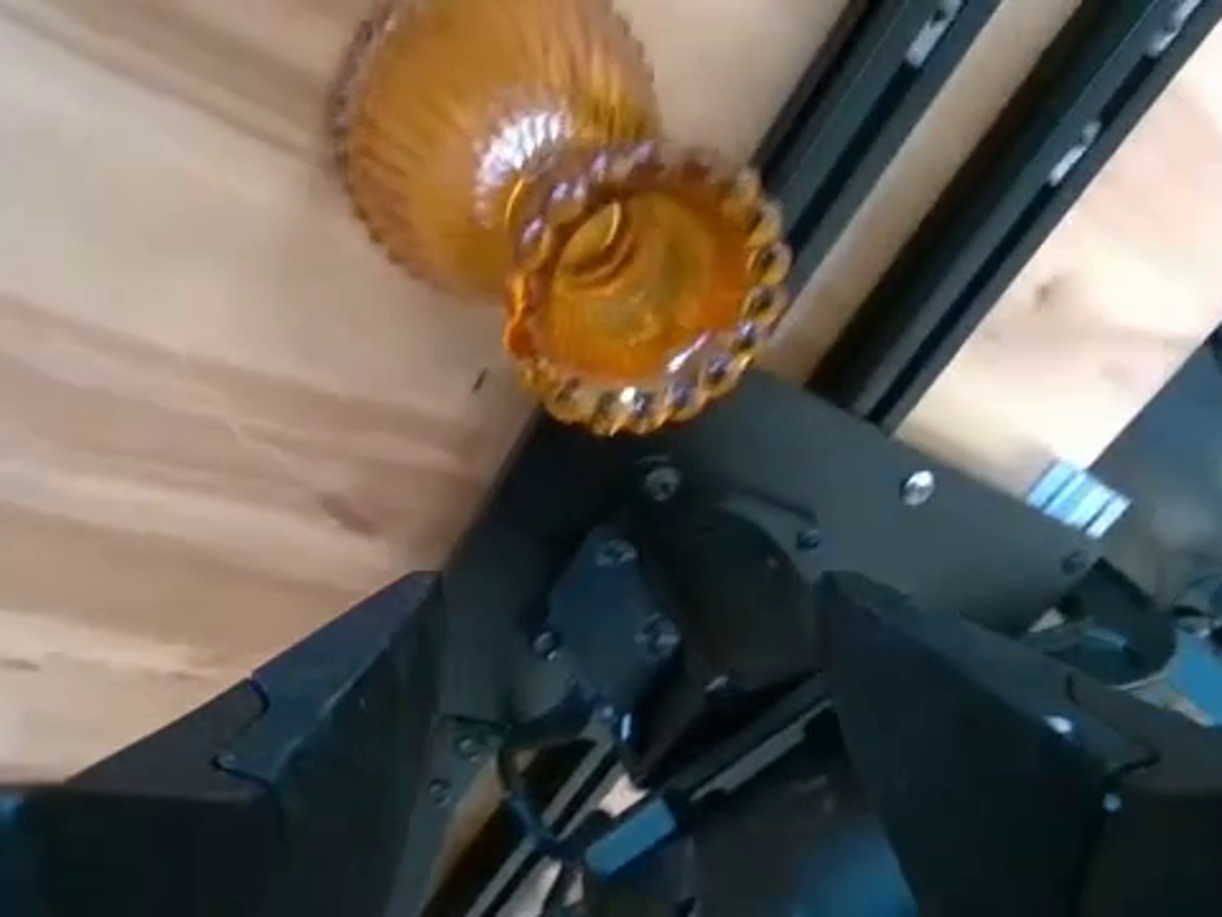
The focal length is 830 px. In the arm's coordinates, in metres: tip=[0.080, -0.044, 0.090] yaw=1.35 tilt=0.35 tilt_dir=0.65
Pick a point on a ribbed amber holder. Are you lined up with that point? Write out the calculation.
Ribbed amber holder: at (520, 187)
Spot straight below the gripper: (486, 283)
Error right in the picture ~ -0.002 m
Error up in the picture ~ 0.037 m
Picture right, in the arm's axes = (cos(yaw), sin(yaw)) = (cos(1.35), sin(1.35)) = (0.219, 0.976)
Picture up, in the arm's axes = (-sin(yaw), cos(yaw)) = (-0.976, 0.219)
Move = error right * picture right + error up * picture up = -0.002 * (0.219, 0.976) + 0.037 * (-0.976, 0.219) = (-0.037, 0.006) m
Target = tip + move = (0.080, -0.044) + (-0.037, 0.006) = (0.043, -0.038) m
Distance to move = sqrt((-0.037)**2 + 0.006**2) = 0.037 m
Lined up (within 0.02 m)? 0.037 >= 0.02, so no
